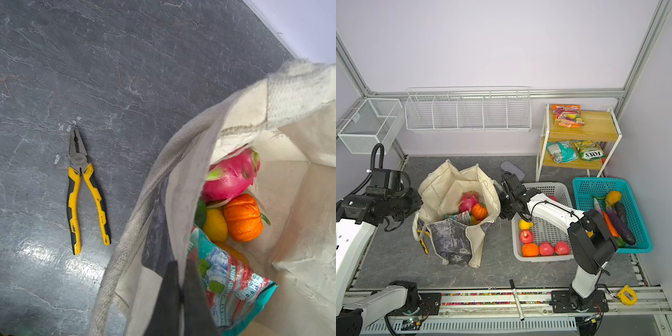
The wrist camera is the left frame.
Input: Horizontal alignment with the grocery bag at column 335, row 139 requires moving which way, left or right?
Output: Right.
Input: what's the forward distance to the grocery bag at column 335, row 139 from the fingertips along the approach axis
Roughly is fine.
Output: 0.11 meters.
